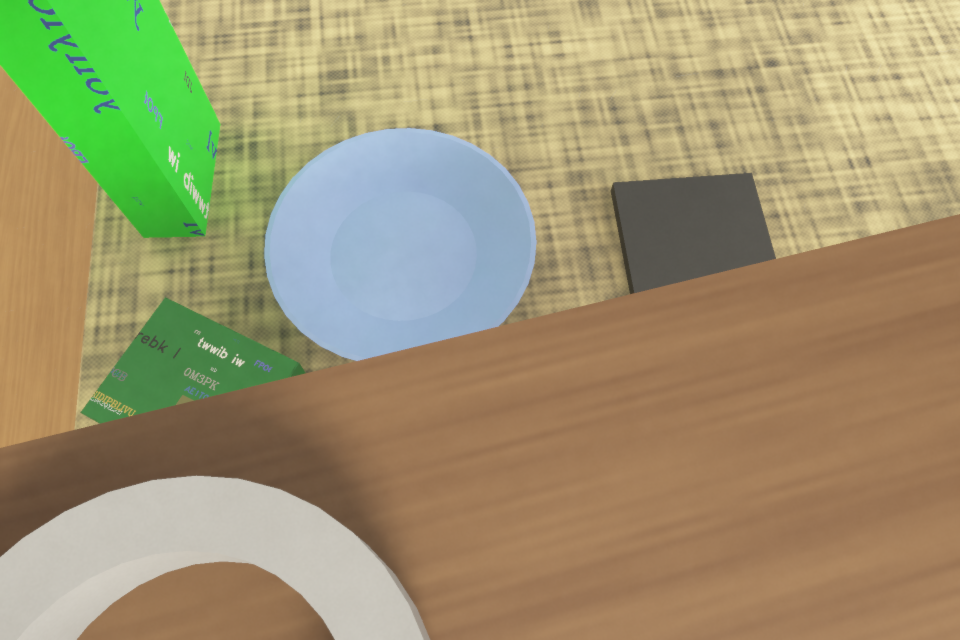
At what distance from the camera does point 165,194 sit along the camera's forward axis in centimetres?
40.1

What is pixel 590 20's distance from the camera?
0.52 meters

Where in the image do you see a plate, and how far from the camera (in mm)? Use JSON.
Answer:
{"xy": [399, 243], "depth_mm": 440}

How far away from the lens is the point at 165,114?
38.8 centimetres

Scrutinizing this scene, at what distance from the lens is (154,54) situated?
376 mm

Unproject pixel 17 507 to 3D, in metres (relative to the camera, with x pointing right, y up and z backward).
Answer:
(-0.113, -0.046, -0.178)

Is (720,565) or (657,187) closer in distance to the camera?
(720,565)

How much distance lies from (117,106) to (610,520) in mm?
292

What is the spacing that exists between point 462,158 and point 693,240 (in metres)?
0.15

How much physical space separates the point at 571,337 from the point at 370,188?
0.934ft

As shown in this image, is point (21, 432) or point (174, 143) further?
point (21, 432)

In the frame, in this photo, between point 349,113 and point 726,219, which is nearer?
point 726,219

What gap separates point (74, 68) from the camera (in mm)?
311

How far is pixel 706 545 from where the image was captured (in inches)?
6.94

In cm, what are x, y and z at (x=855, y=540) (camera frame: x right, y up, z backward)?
(9.1, -5.4, -17.7)

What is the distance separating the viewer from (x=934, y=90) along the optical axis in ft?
1.63

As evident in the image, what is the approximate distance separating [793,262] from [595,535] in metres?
0.10

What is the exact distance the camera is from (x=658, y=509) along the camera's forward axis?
179 millimetres
